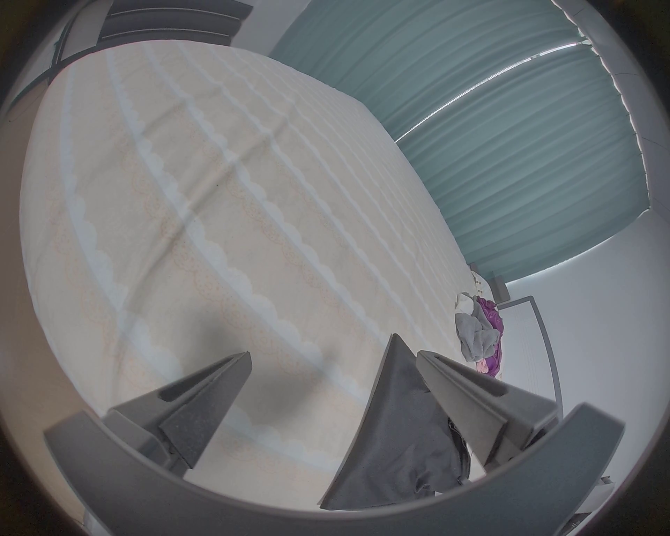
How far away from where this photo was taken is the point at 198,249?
115mm

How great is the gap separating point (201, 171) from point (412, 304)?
35.3cm

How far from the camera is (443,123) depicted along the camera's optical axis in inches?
38.55

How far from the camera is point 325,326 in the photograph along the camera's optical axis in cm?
17.1

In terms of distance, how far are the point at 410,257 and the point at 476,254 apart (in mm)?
1588

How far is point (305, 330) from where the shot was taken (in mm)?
155

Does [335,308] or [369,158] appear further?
[369,158]

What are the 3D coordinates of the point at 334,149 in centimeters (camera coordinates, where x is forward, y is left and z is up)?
(31.9, 0.1, 23.6)

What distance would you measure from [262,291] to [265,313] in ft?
0.060

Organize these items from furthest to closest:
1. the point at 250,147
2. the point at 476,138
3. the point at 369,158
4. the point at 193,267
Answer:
the point at 476,138
the point at 369,158
the point at 250,147
the point at 193,267

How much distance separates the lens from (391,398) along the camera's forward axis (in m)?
0.173

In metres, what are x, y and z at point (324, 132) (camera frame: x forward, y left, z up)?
(0.324, 0.021, 0.286)

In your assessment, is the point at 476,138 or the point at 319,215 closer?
the point at 319,215

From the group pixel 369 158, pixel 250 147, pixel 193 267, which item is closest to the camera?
pixel 193 267

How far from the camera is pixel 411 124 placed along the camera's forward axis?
1.086 m

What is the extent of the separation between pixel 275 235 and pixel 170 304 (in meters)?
0.107

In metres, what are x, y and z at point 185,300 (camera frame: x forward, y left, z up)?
(0.099, 0.100, -0.022)

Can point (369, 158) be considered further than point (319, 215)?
Yes

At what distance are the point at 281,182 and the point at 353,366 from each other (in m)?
0.221

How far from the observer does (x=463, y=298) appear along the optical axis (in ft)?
1.763

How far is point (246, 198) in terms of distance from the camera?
15.8 centimetres

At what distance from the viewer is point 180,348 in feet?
0.286

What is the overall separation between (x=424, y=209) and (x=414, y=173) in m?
0.435
